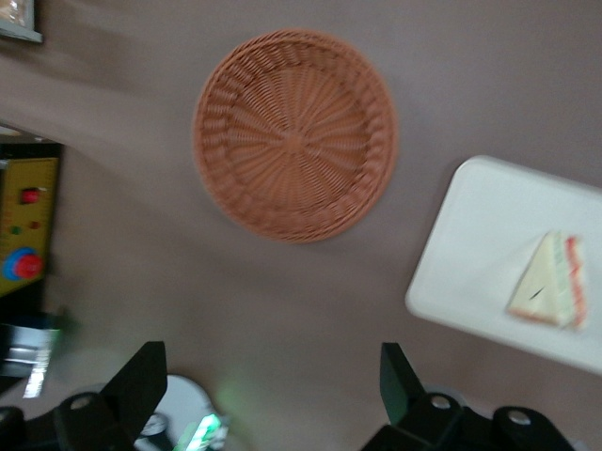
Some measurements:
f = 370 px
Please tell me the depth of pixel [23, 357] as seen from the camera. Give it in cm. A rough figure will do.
About 64 cm.
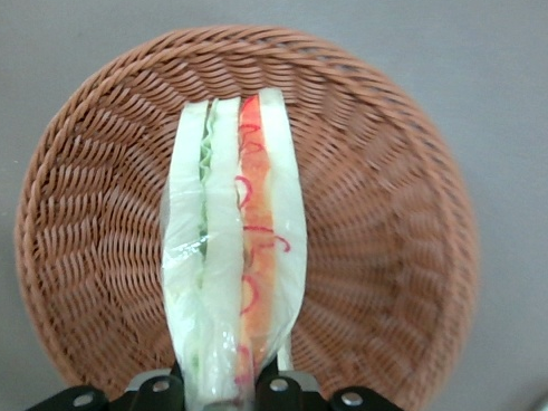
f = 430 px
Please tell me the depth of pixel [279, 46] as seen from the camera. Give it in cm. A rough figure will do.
About 25 cm.
